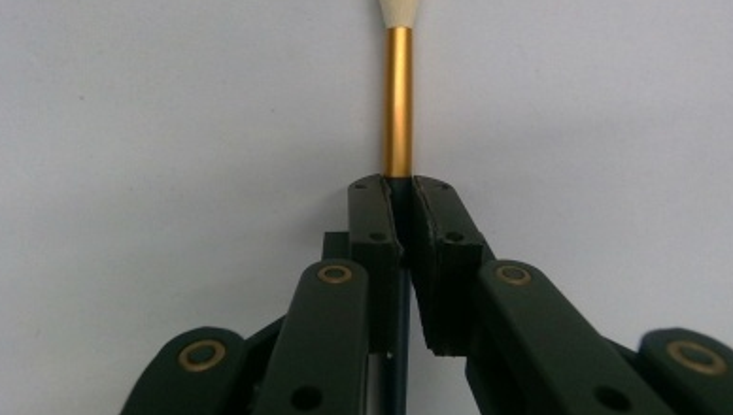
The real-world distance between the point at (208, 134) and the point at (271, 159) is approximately 1.7 cm.
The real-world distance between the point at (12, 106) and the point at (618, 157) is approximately 16.0 cm.
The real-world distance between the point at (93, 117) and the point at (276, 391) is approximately 9.2 cm.
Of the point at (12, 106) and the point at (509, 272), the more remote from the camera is the point at (12, 106).
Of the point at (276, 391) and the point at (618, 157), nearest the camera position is the point at (276, 391).
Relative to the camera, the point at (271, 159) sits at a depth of 10.7 cm.
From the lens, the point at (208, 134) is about 10.5 cm away.
